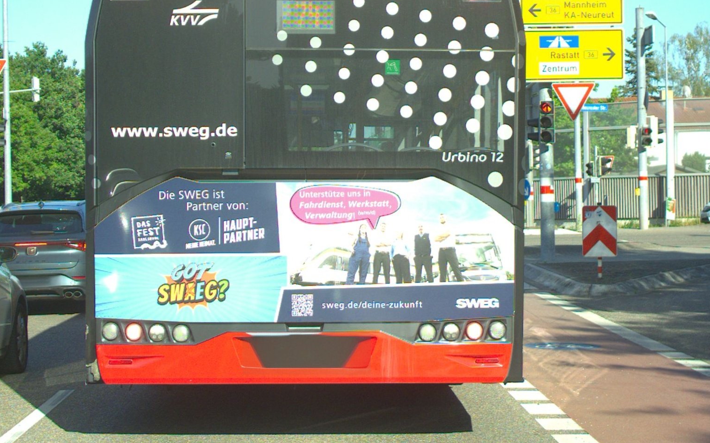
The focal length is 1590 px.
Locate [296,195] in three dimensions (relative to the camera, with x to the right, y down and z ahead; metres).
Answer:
(-0.33, -0.15, 9.05)

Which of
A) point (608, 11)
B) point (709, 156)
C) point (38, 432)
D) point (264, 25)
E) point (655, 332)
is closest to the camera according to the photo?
point (264, 25)

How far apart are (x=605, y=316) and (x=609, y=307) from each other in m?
1.49

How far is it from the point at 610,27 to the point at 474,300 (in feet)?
74.2

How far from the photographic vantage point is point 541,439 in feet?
32.4

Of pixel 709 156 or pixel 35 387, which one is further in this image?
pixel 709 156

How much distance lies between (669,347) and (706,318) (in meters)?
3.57

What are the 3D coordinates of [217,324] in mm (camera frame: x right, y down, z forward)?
(-783, 583, 9068)

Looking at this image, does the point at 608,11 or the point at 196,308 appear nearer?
the point at 196,308

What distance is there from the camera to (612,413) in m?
10.9

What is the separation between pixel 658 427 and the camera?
33.8ft

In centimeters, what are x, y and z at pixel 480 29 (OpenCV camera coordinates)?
(72, -109, 910)

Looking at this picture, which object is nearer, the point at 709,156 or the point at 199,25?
the point at 199,25

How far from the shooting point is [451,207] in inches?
357

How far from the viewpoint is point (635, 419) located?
10.7 m

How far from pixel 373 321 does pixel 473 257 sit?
0.68 m

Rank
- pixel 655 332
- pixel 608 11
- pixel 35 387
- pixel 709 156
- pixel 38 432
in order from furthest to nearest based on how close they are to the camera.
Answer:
pixel 709 156 → pixel 608 11 → pixel 655 332 → pixel 35 387 → pixel 38 432

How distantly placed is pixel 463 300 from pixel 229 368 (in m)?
1.38

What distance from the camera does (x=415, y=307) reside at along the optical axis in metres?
9.09

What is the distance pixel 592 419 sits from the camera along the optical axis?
10612 millimetres

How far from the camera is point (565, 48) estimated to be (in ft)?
101

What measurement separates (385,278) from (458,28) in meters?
1.47

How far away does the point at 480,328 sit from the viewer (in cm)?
915
